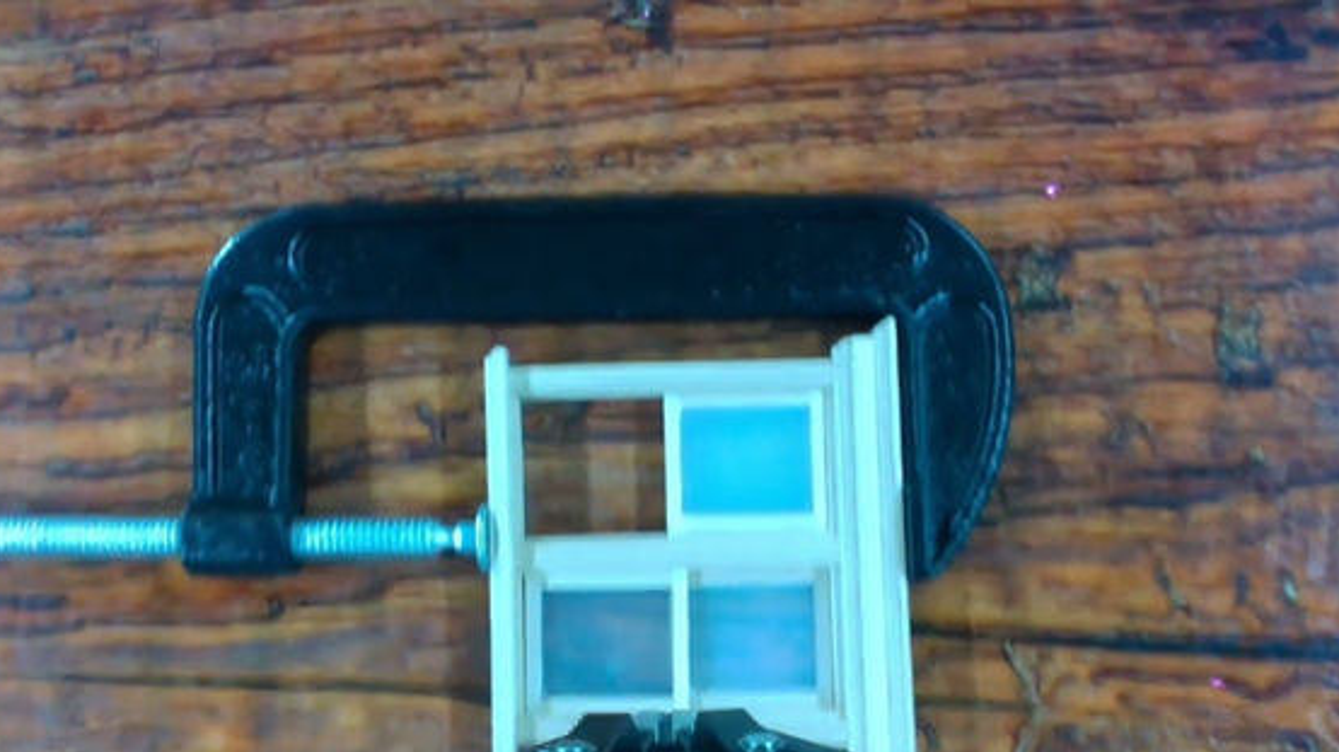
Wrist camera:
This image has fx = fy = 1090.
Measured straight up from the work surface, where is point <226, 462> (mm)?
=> Approximately 16mm
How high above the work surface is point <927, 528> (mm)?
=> Approximately 22mm
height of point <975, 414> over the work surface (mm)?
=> Approximately 15mm
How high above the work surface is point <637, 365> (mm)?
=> Approximately 15mm
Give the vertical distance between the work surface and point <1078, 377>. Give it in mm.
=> Approximately 0mm
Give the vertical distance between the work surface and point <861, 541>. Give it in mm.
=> Approximately 17mm
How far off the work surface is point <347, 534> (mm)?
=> Approximately 20mm
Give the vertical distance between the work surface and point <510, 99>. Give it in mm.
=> Approximately 0mm
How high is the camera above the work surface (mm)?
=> Approximately 411mm
